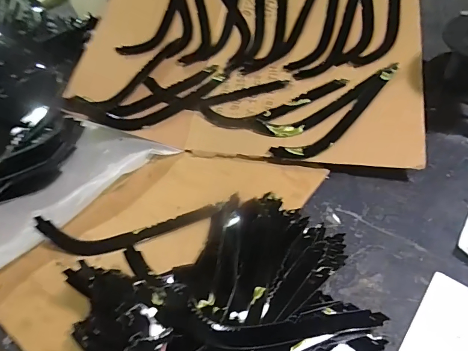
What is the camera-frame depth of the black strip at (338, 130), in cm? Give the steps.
Opposite edges: (274, 157), (398, 63)
Physical size across the view ≈ 20.8 cm
Size in pixels = √((398 − 274)² + (157 − 63)²) = 156 px
Focal length ≈ 360 px
Distance from the camera = focal length × physical size / size in pixels = 360 × 20.8 / 156 = 48.0 cm
